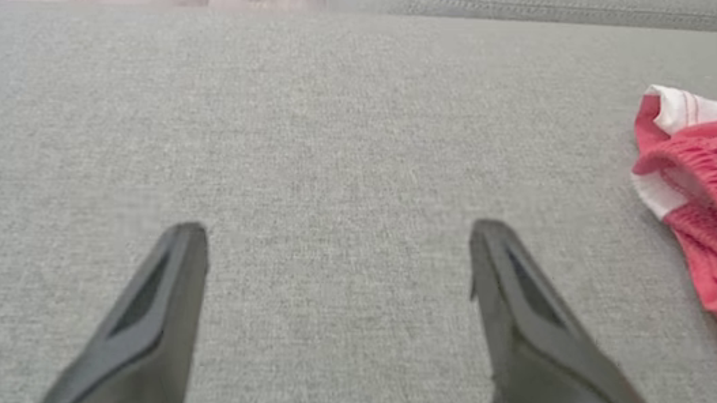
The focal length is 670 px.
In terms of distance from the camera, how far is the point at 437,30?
0.412m

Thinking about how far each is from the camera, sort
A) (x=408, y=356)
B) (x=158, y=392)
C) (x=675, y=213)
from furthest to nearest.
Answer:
(x=675, y=213) > (x=408, y=356) > (x=158, y=392)

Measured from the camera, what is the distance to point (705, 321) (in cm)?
21.1

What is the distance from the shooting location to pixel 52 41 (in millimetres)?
352

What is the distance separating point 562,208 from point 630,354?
6.7 cm

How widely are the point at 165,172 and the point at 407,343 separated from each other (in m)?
0.116

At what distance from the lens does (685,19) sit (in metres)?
0.642

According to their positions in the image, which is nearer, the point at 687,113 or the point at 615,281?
the point at 615,281

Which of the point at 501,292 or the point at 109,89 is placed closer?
the point at 501,292

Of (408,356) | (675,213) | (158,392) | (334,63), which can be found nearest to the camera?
(158,392)

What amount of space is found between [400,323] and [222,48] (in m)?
0.210

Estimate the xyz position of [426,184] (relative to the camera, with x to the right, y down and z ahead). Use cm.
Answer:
(2.6, -0.7, 25.5)

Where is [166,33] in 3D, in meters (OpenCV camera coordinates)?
(-0.109, -0.096, 0.374)

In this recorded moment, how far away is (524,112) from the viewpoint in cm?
30.9

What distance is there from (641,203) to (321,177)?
122 mm

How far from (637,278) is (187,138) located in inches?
6.97

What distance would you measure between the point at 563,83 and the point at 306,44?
0.138m

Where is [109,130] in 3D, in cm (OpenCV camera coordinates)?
(-10.4, -3.0, 27.3)

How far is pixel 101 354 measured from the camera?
3.08 inches

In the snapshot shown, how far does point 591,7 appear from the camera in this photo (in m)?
0.631

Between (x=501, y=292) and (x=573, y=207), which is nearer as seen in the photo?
(x=501, y=292)

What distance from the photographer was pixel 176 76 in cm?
31.7

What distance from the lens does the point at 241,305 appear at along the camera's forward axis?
0.201 m
